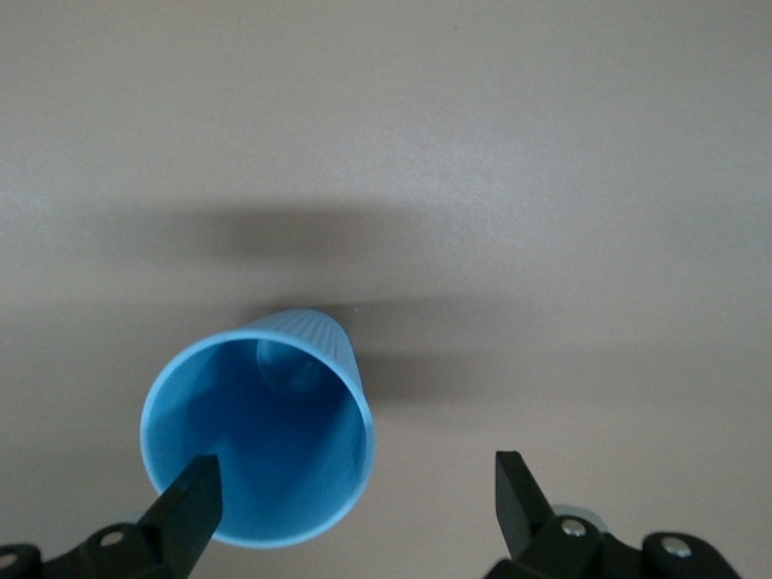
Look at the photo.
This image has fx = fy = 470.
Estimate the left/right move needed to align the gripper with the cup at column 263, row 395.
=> Something like 2.3 in to the left.
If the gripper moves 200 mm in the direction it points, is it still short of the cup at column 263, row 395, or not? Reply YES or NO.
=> NO
